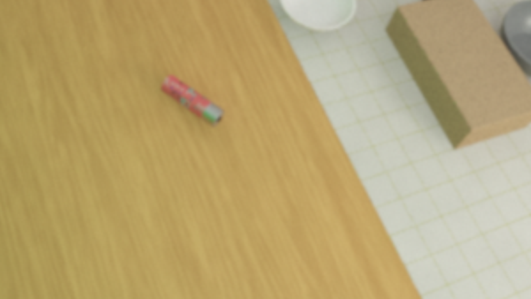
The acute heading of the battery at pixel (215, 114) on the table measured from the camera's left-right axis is 34°.
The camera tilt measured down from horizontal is 62°.
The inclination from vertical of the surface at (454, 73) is 90°.
